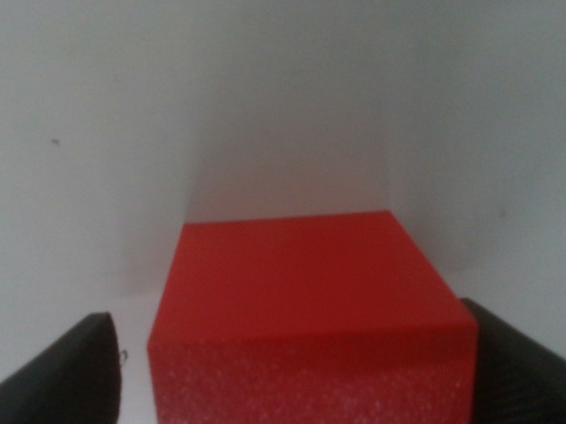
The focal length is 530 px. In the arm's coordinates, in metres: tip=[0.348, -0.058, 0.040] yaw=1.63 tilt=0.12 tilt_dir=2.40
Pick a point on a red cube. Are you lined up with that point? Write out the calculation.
Red cube: pixel (310, 312)
Spot straight below the gripper: (285, 351)
Error right in the image ~ 0.003 m
Error up in the image ~ 0.019 m
Image right, in the arm's axes = (cos(yaw), sin(yaw)) = (cos(1.63), sin(1.63)) = (-0.059, 0.998)
Image up, in the arm's axes = (-sin(yaw), cos(yaw)) = (-0.998, -0.059)
Move = error right * image right + error up * image up = 0.003 * (-0.059, 0.998) + 0.019 * (-0.998, -0.059) = (-0.019, 0.002) m
New position = tip + move = (0.348, -0.058) + (-0.019, 0.002) = (0.329, -0.056) m
Distance to move = sqrt((-0.019)**2 + 0.002**2) = 0.019 m
Lined up (within 0.02 m)? 0.019 < 0.02, so yes
